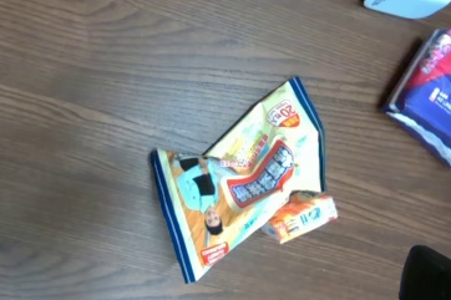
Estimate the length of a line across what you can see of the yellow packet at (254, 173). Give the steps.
Real size ≈ 19.7 cm
Edge pixels: (167, 220), (323, 137)
Apparent size = √((323 − 167)² + (220 − 137)²) = 177 px
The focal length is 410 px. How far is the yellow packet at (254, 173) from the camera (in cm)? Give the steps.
Distance = focal length × real size / apparent size = 410 × 19.7 / 177 = 45.6 cm
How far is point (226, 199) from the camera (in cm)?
40.9
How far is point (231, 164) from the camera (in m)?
0.444
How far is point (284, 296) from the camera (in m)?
0.474
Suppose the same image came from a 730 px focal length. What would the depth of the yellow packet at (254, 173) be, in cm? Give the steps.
Distance = focal length × real size / apparent size = 730 × 19.7 / 177 = 81.2 cm
